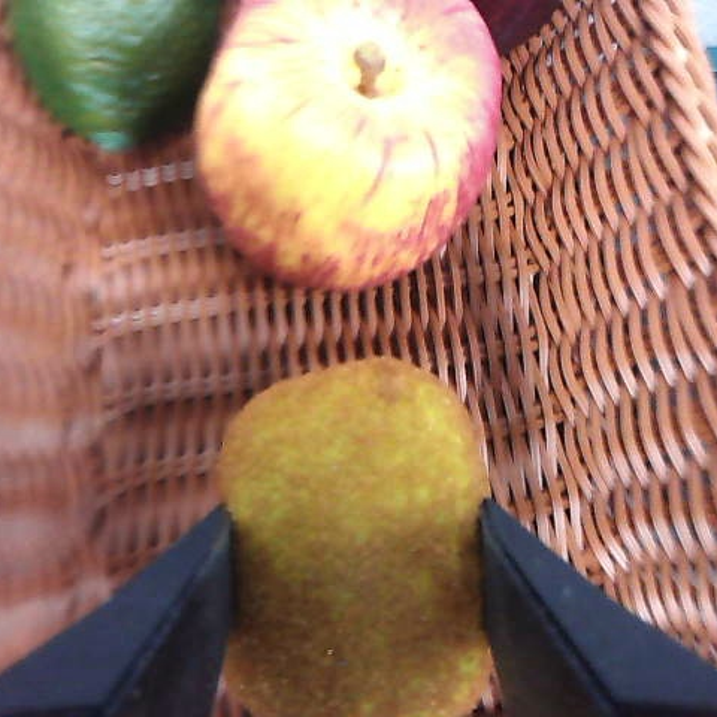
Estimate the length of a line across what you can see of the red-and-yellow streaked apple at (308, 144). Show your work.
True span ≈ 6.7 cm
Opposite edges: (196, 144), (496, 144)
Span in pixels = 496 - 196 = 300 px
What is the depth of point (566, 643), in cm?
7.9
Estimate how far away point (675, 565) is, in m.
0.165
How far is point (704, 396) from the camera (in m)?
0.158
